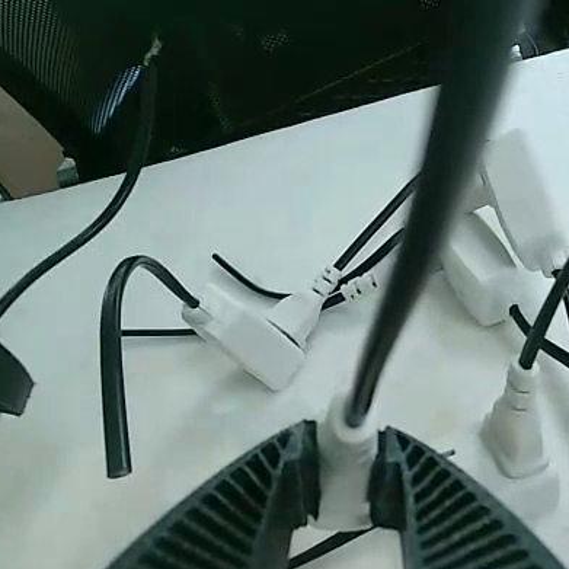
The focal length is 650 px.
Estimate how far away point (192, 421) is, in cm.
28.1
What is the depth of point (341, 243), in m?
0.34
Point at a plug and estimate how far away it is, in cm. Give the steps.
Position in the image: (347, 472)
Opposite edges: (319, 460), (373, 462)
Size in pixels = √((373 − 319)² + (462 − 460)²) = 54 px
True size ≈ 1.1 cm
Distance from the camera = focal length × true size / size in pixels = 650 × 1.1 / 54 = 13.2 cm
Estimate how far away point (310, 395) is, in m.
0.28
